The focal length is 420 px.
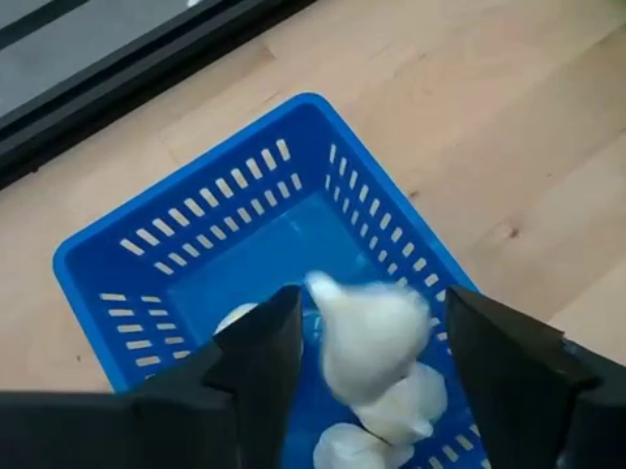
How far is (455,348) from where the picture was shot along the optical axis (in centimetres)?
9.7

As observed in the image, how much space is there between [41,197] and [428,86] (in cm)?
20.7

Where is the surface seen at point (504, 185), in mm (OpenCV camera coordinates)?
(93, -24, 202)

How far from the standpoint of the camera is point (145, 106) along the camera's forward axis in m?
0.231

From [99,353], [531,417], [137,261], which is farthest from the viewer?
[137,261]

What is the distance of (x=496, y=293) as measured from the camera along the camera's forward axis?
0.616 feet

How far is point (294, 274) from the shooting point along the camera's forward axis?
0.197 meters

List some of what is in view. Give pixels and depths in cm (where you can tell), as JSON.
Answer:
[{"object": "blue basket", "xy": [241, 261], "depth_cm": 20.1}, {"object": "blurred white bulb", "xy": [364, 331]}]

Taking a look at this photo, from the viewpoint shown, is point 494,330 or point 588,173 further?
point 588,173

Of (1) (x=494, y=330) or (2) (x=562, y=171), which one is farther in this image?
(2) (x=562, y=171)

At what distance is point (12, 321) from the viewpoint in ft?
0.671

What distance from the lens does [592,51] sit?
218mm

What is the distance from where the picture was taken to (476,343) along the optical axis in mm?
86

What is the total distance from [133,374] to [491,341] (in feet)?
0.379

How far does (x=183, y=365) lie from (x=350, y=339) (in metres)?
0.073

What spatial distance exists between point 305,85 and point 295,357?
0.169m

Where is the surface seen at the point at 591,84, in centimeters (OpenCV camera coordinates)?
(14.6, -7.9, 21.3)

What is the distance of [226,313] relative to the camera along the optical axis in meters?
0.195
